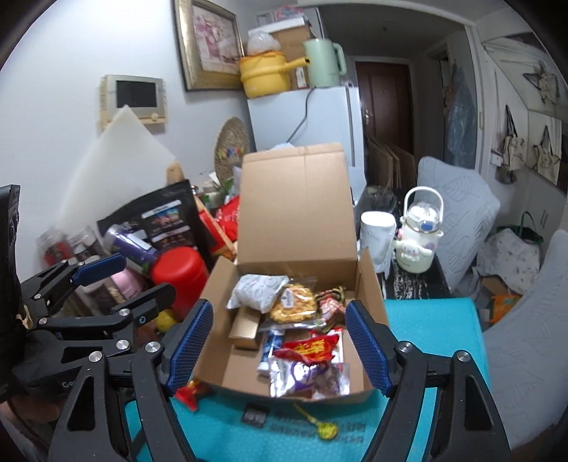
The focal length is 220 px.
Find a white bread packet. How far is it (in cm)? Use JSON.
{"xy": [256, 288], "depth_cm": 35.2}
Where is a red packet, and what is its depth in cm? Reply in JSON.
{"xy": [312, 349], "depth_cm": 29.5}
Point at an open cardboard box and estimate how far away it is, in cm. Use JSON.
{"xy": [369, 284], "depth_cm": 30.9}
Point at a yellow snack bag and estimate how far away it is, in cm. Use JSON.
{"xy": [292, 302], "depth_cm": 36.1}
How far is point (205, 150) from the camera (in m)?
0.763
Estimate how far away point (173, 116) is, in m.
0.574
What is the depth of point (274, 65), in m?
0.710
